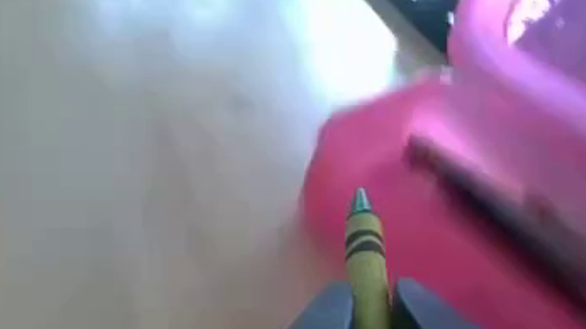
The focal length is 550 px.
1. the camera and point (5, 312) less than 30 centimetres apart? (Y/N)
Y.
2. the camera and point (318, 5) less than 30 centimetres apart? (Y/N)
N.
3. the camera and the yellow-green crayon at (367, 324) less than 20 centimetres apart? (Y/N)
Y.
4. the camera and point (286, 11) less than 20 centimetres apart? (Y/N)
N.
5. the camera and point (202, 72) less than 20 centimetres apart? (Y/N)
N.
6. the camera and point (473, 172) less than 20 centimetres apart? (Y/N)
N.
